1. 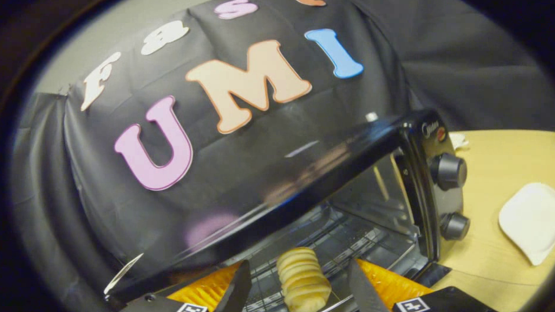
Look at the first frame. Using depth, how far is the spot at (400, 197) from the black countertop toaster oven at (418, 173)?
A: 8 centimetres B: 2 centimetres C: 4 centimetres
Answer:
C
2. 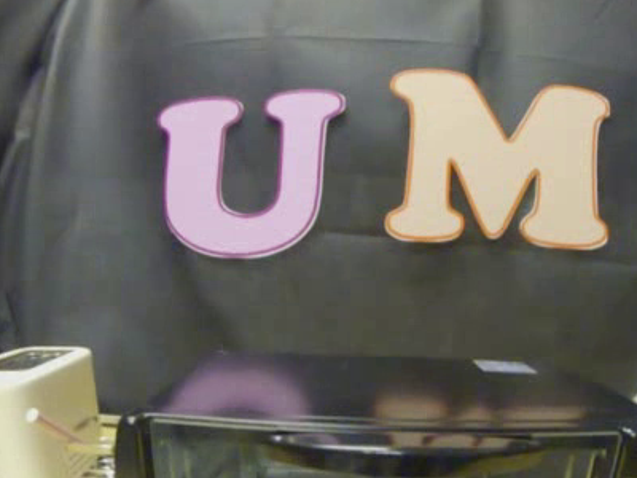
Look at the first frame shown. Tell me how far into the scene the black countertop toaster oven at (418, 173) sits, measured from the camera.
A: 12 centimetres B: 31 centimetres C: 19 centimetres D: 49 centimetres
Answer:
A
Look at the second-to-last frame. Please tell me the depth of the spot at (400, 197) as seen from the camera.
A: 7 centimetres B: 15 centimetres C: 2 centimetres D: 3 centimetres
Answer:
B
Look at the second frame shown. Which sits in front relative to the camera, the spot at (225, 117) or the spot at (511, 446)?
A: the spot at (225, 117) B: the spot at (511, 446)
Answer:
B
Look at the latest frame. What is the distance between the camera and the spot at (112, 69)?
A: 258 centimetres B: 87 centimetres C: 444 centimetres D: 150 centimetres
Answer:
B
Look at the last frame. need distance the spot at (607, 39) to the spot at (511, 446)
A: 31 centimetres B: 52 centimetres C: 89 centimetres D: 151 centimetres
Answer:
C
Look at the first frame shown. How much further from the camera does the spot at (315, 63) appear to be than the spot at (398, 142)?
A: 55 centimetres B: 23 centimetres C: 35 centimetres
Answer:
A
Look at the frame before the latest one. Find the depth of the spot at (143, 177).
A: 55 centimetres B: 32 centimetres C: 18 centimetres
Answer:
A
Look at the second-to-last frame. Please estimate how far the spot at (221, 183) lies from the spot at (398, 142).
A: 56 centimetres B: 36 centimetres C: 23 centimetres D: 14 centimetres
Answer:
A
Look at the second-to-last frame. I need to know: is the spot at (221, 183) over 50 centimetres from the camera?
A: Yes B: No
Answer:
A
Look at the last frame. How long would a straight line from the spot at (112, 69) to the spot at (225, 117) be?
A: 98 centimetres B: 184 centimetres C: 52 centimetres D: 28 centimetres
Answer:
D
